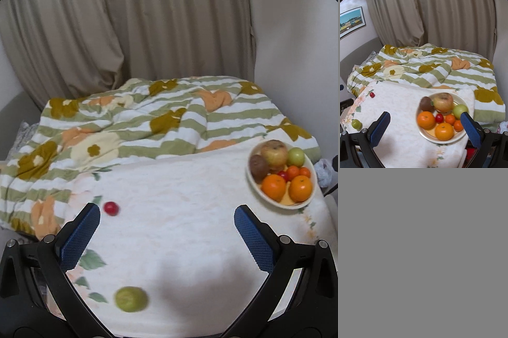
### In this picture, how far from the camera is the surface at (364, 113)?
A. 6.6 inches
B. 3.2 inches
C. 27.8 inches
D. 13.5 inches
D

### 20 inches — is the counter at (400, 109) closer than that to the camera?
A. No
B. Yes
B

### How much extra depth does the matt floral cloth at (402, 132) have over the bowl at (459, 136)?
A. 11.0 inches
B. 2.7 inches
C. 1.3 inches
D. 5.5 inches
B

